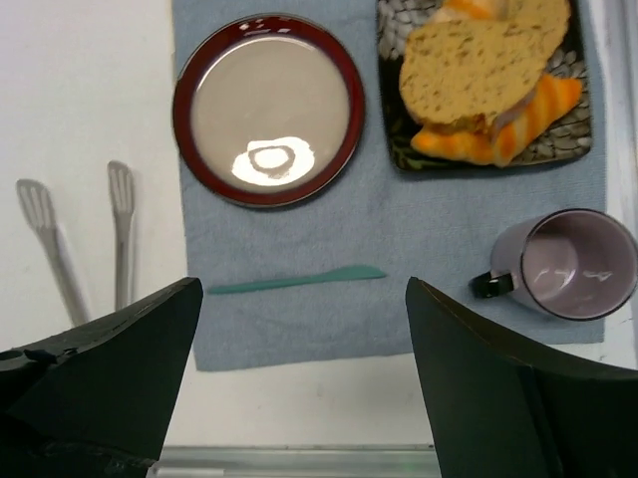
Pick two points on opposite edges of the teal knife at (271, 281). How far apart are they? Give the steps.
Physical size ~ 18.3 cm
Edges: (209, 288), (380, 270)
Apparent size = sqrt((380 - 209)**2 + (288 - 270)**2) = 172 px
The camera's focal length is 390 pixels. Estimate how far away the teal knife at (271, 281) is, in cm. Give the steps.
Depth = focal length * physical size / apparent size = 390 * 18.3 / 172 = 41.5 cm
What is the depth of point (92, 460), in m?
0.081
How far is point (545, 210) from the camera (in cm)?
38.4
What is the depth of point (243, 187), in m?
0.410
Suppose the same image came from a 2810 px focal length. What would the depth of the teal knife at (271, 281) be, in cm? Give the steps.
Depth = focal length * physical size / apparent size = 2810 * 18.3 / 172 = 299.0 cm
